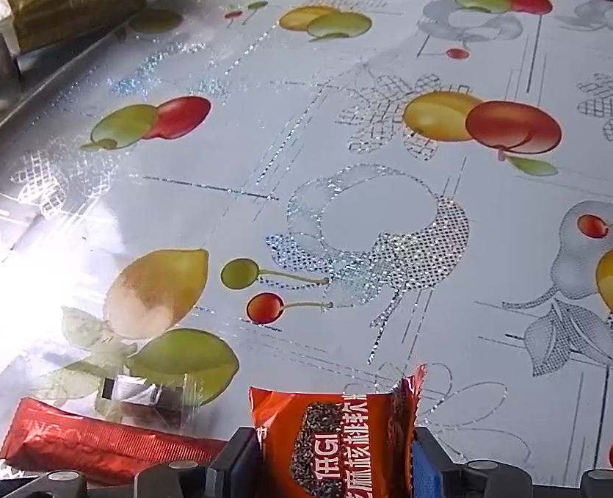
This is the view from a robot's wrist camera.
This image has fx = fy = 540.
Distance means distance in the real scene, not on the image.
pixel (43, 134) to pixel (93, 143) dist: 0.05 m
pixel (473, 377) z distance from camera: 0.21 m
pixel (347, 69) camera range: 0.38 m
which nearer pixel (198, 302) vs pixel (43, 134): Pixel (198, 302)
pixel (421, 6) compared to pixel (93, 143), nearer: Pixel (93, 143)
